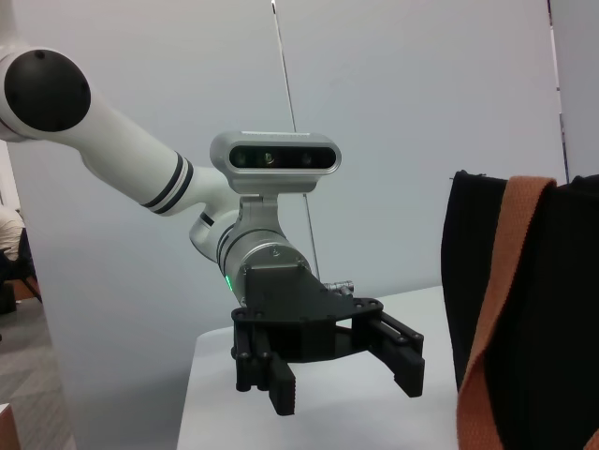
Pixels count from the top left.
Input: For this image, determine the depth of the surface at (532, 298).
A: 28.3 cm
B: 55.1 cm
Output: A
Input: How long would a straight line from the surface at (440, 47) to the surface at (101, 397) be?
A: 202.1 cm
B: 69.3 cm
C: 40.6 cm
D: 118.3 cm
Output: B
Input: Which of the two, the surface at (372, 34) or the surface at (25, 68), is further from the camera?
A: the surface at (372, 34)
B: the surface at (25, 68)
Output: A
Input: What's the extra depth of the surface at (101, 397) beyond the surface at (26, 70)?
A: 38.7 cm
B: 78.0 cm
Output: A
